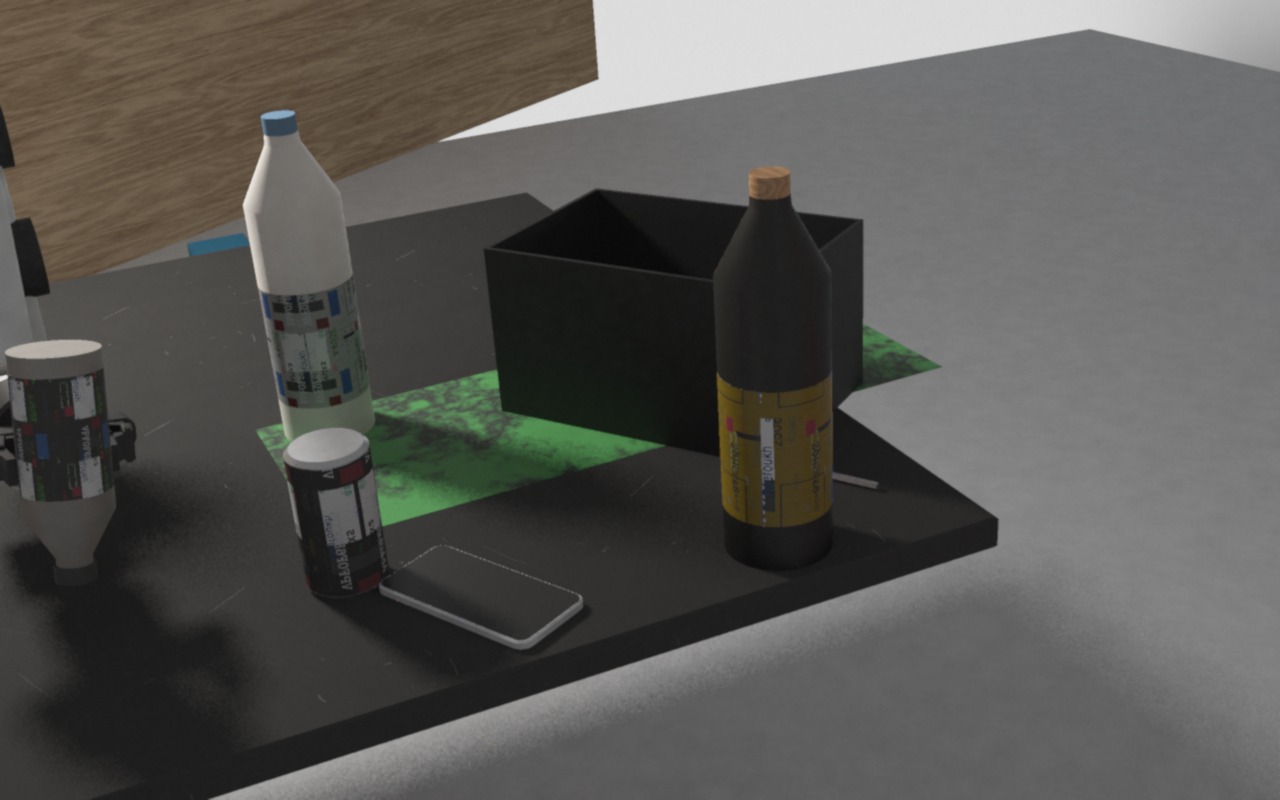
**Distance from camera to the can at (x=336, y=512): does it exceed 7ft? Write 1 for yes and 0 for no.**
0

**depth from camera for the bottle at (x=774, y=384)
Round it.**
Approximately 4ft.

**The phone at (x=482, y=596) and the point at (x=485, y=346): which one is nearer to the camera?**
The phone at (x=482, y=596).

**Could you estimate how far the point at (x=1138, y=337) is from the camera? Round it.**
Approximately 12ft.

